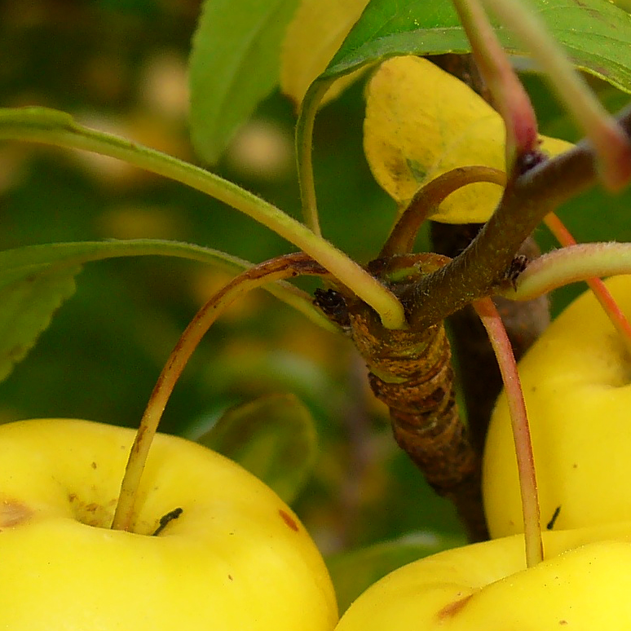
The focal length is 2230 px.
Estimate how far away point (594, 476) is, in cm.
15.8
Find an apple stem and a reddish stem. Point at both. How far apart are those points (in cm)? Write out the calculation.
Apple stem: at (175, 369), depth ~ 15.4 cm
Reddish stem: at (515, 426), depth ~ 15.0 cm
Offset in the image plane ~ 2.4 cm
Depth offset = 15.4 - 15.0 = 0.4 cm
Total distance = sqrt(offset in the image plane**2 + depth offset**2) = sqrt(2.4**2 + 0.4**2) = 2.4 cm
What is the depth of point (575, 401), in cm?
16.1
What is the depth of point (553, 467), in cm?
16.0
